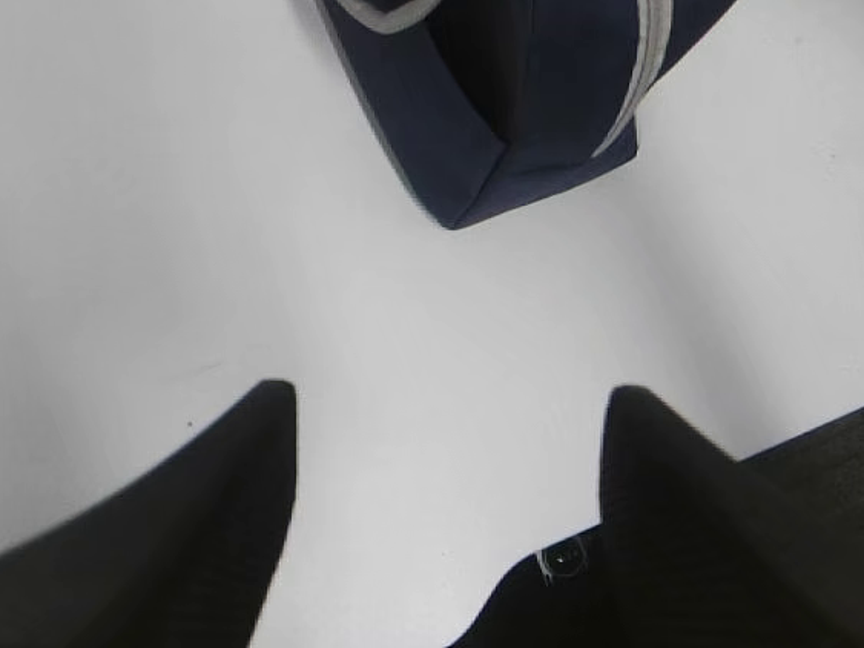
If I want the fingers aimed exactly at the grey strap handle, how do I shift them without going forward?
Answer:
left by 3 cm; up by 4 cm
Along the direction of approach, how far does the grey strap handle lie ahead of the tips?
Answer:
33 cm
